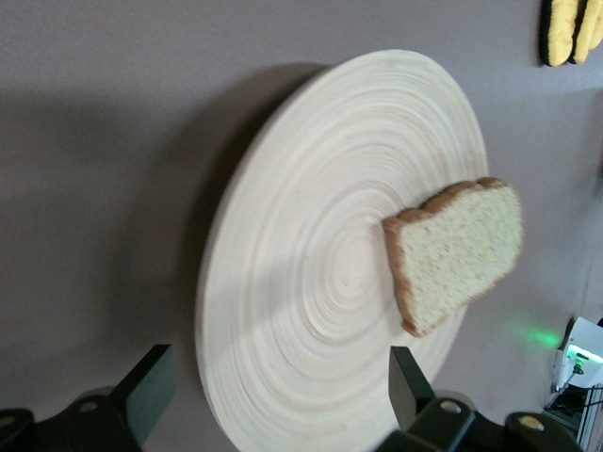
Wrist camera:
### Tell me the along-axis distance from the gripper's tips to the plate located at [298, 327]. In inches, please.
3.6

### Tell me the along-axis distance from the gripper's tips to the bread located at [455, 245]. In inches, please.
6.4

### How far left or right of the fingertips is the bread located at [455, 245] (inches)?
right by 5.7

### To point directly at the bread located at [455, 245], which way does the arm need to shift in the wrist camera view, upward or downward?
up

